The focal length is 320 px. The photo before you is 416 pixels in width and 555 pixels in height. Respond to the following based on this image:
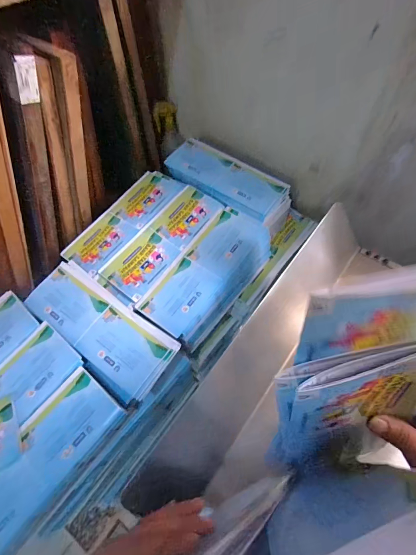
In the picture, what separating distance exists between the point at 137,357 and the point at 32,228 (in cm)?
45.6

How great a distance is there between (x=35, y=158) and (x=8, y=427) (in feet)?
1.751

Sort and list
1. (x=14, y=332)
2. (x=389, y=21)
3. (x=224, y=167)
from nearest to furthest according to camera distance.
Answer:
1. (x=389, y=21)
2. (x=14, y=332)
3. (x=224, y=167)

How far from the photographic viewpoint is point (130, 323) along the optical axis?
2.019 feet

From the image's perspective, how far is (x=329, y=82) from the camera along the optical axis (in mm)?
615

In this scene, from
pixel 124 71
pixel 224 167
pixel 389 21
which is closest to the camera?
pixel 389 21

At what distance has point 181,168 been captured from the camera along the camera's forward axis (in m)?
0.829

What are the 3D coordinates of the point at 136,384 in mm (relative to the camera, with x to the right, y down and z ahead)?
(-127, 192, 567)

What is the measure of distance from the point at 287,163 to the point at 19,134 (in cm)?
61.2

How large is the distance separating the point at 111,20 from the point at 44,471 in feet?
2.730

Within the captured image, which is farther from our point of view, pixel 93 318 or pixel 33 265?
pixel 33 265

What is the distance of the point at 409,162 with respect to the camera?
613 millimetres

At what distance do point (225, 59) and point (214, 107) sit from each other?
0.134m

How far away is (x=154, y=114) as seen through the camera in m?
0.925

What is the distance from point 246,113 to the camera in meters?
0.771

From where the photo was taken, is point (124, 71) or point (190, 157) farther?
point (190, 157)

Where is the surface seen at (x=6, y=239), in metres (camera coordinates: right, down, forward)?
(-0.480, -0.090, 0.754)

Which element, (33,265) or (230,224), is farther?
(33,265)

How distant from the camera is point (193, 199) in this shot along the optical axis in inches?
30.50

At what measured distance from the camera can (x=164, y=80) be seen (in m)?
0.885

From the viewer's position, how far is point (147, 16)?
766 mm

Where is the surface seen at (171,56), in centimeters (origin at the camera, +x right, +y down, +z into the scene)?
(-9.5, -56.9, 81.6)

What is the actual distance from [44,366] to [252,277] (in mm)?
472
